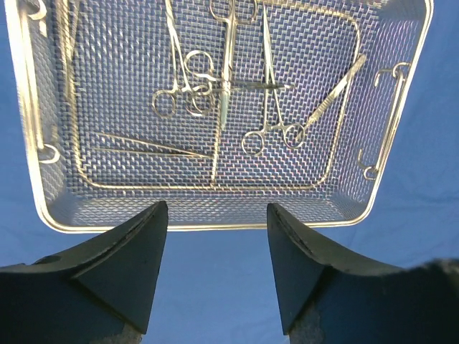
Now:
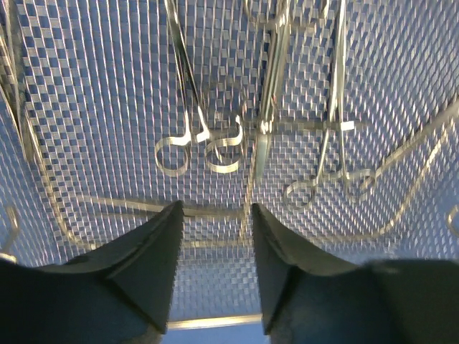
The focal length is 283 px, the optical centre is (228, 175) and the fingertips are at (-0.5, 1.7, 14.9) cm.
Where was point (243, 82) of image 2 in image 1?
[210, 54]
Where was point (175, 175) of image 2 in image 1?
[165, 118]
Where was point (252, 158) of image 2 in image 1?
[218, 109]
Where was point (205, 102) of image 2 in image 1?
[187, 66]
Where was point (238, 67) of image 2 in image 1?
[207, 44]
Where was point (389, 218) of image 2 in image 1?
[322, 168]
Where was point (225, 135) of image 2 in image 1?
[200, 90]
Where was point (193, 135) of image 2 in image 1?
[179, 89]
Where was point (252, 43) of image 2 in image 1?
[214, 30]
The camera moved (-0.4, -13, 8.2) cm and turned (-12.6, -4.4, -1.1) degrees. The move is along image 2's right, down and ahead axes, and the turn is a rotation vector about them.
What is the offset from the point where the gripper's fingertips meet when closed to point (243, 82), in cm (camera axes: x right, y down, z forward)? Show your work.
Same point in image 1: (210, 54)
Lens distortion: small
Corrected for the turn = (210, 54) rotated by (12.6, 4.4, 1.1) degrees = (234, -29)
Parallax in y = -29 − 82 = -111 px
Pixels from centre = -29 − 175 = -204 px
Depth = (focal length × move down − pixels from centre × move ahead) / parallax = (283 × (-13) − (-204) × 8.2) / (-111) = (-3679 − (-1672.8)) / (-111) = -2006.2 / (-111) = 18.1 cm
Right of the camera = (x − centre x) × depth / focal length = (243 − 228) × 18.1 / 283 = 1.0 cm
Down from the camera = (y − centre y) × depth / focal length = (82 − 175) × 18.1 / 283 = -5.9 cm
From the fingertips = (right, down, depth) − fingertips = (1.0, -5.9, 18.1) − (-0.5, 1.7, 14.9) = (1.5, -7.6, 3.2) cm
Between the fingers? no
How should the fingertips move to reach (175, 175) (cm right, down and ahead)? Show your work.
Same point in image 1: (165, 118)
Lens distortion: small
Corrected for the turn = (165, 118) rotated by (12.6, 4.4, 1.1) degrees = (186, 49)
Parallax in y = 49 − 175 = -126 px
Pixels from centre = 49 − 175 = -126 px
Depth = (focal length × move down − pixels from centre × move ahead) / parallax = (283 × (-13) − (-126) × 8.2) / (-126) = (-3679 − (-1033.2)) / (-126) = -2645.8 / (-126) = 21.0 cm
Right of the camera = (x − centre x) × depth / focal length = (175 − 228) × 21.0 / 283 = -3.9 cm
Down from the camera = (y − centre y) × depth / focal length = (175 − 175) × 21.0 / 283 = 0.0 cm
From the fingertips = (right, down, depth) − fingertips = (-3.9, 0.0, 21.0) − (-0.5, 1.7, 14.9) = (-3.4, -1.7, 6.1) cm
Between the fingers? no
